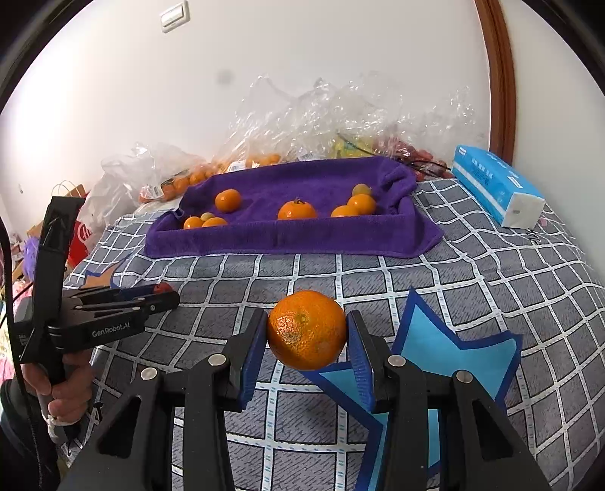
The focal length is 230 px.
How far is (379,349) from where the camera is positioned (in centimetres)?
8.4

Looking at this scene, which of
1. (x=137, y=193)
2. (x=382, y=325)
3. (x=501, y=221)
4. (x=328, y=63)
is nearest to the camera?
(x=382, y=325)

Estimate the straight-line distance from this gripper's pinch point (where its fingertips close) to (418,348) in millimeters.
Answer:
82

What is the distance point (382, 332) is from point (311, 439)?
0.092 meters

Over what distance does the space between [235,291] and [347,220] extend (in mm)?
129

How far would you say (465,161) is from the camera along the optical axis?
0.919ft

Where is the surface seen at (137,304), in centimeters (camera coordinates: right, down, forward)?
(-14.1, 3.9, 15.3)

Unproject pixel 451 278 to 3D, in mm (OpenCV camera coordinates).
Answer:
(126, 19, 175)

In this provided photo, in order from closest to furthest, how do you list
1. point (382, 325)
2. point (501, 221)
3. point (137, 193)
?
point (382, 325) < point (501, 221) < point (137, 193)

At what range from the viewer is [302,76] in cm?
40.3

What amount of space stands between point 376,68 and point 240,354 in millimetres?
568

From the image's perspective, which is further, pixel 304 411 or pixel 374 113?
pixel 374 113

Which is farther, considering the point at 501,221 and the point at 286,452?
the point at 501,221

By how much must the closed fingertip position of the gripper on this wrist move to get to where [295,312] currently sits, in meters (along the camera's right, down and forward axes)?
(-0.006, -0.010, -0.022)

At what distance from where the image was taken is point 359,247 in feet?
0.750

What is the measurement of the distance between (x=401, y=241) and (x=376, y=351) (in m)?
0.157

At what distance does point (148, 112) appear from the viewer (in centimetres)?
44.7

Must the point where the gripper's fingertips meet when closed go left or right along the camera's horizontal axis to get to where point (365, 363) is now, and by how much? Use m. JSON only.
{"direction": "right", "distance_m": 0.020}

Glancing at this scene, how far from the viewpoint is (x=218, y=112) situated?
0.464 meters

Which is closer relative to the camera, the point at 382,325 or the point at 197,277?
the point at 382,325

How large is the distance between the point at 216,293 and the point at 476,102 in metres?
0.679

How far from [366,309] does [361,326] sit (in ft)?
0.266

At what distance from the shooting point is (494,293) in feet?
0.497

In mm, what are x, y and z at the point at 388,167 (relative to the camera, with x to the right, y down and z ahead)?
(127, -140, 330)

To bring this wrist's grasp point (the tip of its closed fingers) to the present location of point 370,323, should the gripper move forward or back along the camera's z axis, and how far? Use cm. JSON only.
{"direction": "forward", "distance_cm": 3.7}

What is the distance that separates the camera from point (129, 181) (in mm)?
363

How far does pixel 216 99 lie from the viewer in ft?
1.447
